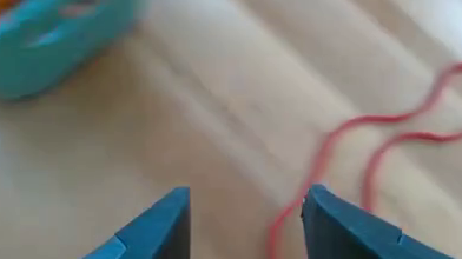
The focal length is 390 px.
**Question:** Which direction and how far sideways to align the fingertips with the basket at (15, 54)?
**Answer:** left: 2.9 in

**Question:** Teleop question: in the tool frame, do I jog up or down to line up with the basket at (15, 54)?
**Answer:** up

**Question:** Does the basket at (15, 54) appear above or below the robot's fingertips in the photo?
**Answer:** above

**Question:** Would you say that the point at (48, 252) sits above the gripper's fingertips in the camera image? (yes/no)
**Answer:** no

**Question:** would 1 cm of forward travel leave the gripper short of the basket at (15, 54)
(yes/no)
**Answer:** yes

